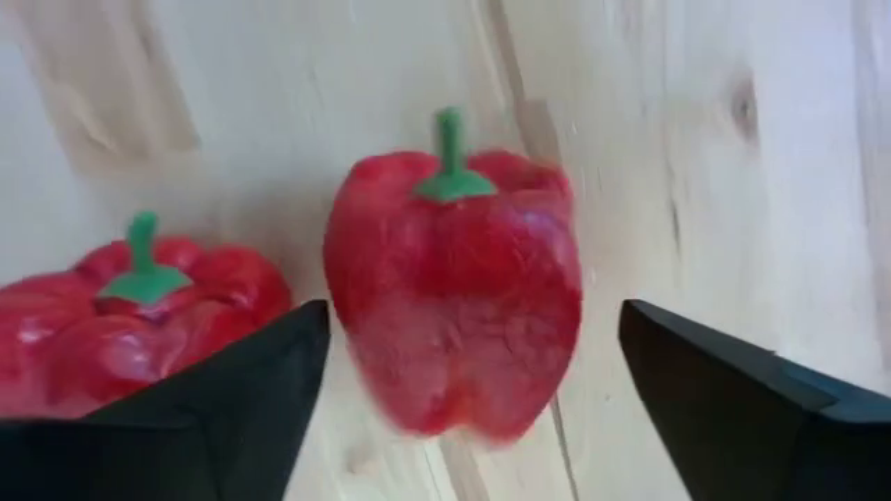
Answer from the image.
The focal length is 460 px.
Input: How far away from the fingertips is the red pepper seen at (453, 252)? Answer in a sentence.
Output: Measured at the fingertips, my distance to the red pepper seen at (453, 252) is 2.8 cm.
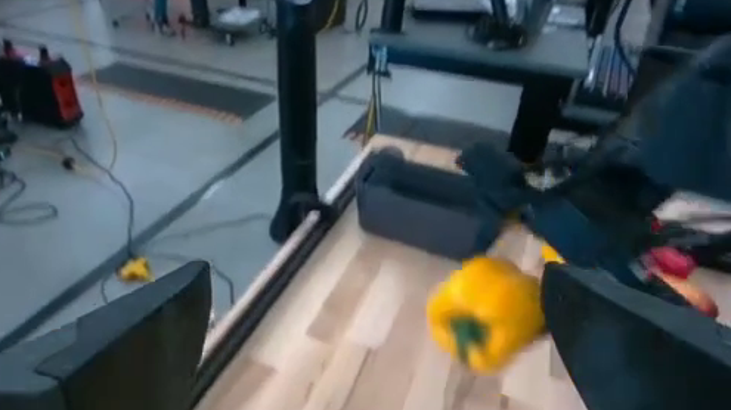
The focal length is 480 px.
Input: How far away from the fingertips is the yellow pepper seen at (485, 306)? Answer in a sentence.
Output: Measured at the fingertips, my distance to the yellow pepper seen at (485, 306) is 25.1 cm.
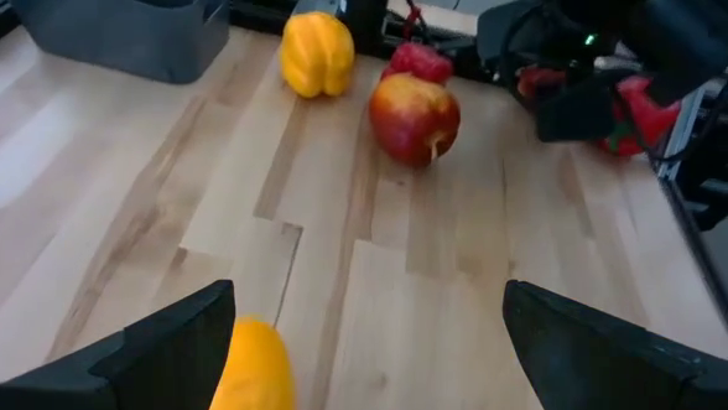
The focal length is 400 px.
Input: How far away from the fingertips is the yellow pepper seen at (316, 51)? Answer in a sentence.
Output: Measured at the fingertips, my distance to the yellow pepper seen at (316, 51) is 34.1 cm.
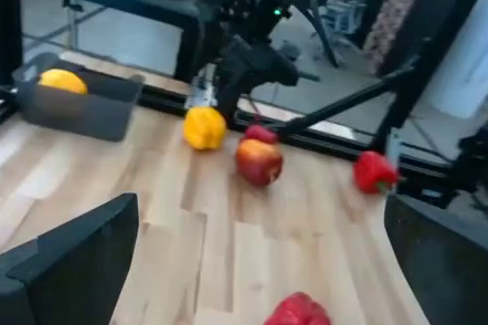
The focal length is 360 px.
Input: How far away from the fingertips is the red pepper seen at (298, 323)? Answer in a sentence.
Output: Measured at the fingertips, my distance to the red pepper seen at (298, 323) is 31.1 cm.
